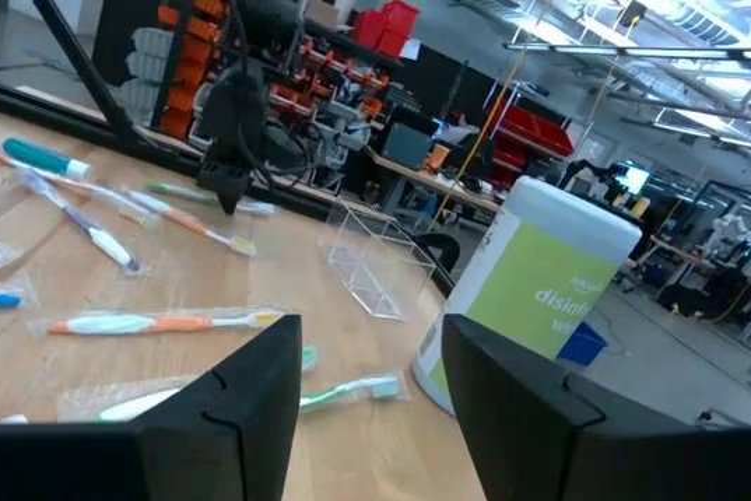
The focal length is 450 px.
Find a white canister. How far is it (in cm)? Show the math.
Pixel: (557, 244)
Edges: (464, 273), (570, 335)
Size in the image = √((570 - 464)² + (335 - 273)²) = 123 px
True size ≈ 9.7 cm
Depth = focal length × true size / size in the image = 450 × 9.7 / 123 = 35.5 cm
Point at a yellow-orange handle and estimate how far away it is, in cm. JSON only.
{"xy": [168, 322], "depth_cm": 36.4}
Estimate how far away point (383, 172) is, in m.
2.679
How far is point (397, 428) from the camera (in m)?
0.362
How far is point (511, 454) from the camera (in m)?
0.074
